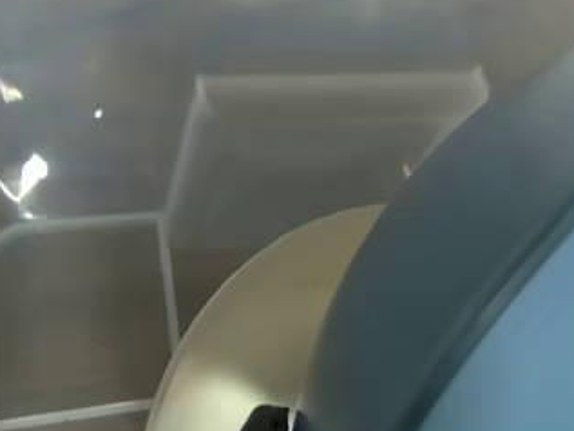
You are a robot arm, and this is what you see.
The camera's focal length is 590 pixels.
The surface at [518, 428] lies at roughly 12.1 centimetres from the camera.
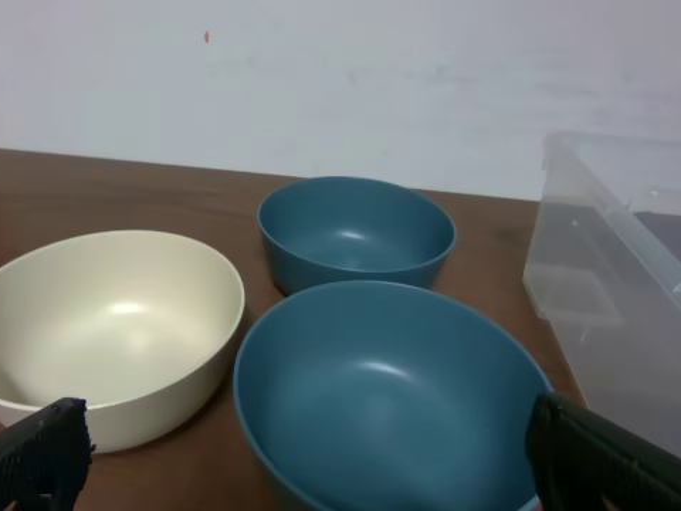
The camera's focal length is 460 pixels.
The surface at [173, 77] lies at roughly 54.2 centimetres from the camera.
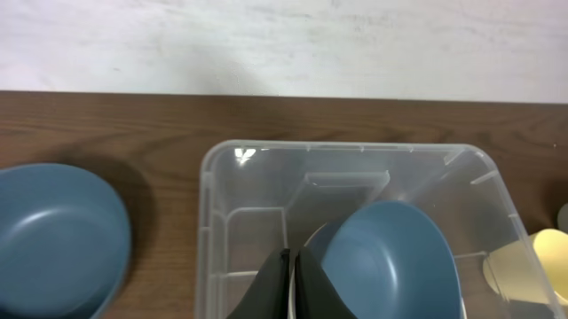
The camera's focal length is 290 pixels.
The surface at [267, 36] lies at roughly 33.7 centimetres from the camera.
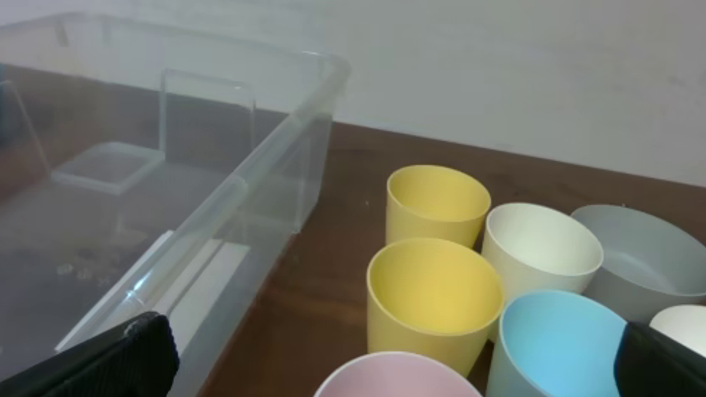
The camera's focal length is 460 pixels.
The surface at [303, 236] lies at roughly 41.0 centimetres from the camera.
